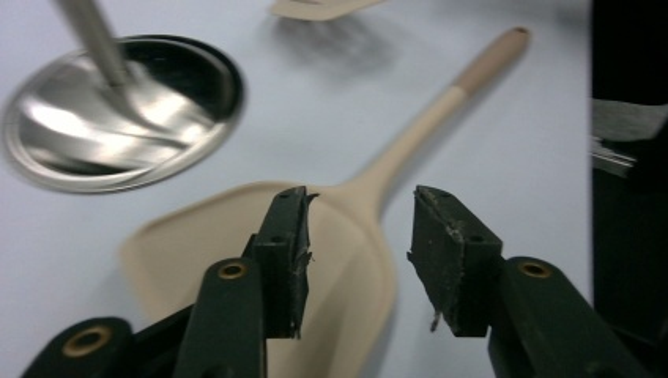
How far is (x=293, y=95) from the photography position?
24.3 centimetres

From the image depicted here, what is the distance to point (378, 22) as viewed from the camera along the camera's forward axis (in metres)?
0.311

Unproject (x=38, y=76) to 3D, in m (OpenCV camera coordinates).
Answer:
(-0.209, -0.080, 0.241)

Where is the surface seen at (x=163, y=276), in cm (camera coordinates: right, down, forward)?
(-7.9, 4.0, 15.7)

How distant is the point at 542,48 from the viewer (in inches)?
11.84

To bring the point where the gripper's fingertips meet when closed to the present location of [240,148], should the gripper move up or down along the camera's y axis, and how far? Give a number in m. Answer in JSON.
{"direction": "up", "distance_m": 0.032}

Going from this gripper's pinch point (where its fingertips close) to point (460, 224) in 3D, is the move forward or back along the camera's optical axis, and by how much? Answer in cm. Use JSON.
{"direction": "back", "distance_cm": 3.5}

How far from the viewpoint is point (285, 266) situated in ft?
0.230

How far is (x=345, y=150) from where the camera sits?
0.214m

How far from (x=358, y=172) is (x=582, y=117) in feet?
0.581

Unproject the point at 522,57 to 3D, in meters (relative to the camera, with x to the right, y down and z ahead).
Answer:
(0.161, -0.113, 0.290)

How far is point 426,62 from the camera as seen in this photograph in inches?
10.94

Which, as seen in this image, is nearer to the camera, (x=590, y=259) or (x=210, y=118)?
(x=590, y=259)

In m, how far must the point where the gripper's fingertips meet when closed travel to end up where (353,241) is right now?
0.065

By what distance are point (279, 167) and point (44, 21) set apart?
260 millimetres

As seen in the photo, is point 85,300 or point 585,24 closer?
point 85,300

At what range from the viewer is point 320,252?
17.1 centimetres

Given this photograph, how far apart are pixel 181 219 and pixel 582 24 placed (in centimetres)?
39.6

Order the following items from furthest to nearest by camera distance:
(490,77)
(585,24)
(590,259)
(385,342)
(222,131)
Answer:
(585,24), (490,77), (222,131), (590,259), (385,342)

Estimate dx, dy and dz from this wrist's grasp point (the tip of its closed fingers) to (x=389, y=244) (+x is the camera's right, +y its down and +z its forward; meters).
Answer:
(0.019, 0.021, 0.063)

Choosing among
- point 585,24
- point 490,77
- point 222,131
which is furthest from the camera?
point 585,24

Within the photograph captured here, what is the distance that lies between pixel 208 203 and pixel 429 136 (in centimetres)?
14.3

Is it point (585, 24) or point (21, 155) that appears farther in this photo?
point (585, 24)

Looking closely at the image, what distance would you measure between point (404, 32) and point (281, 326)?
29.6 cm

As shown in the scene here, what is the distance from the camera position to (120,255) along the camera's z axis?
0.163 metres

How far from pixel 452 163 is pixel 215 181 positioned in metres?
0.143

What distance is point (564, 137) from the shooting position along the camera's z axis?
0.233m
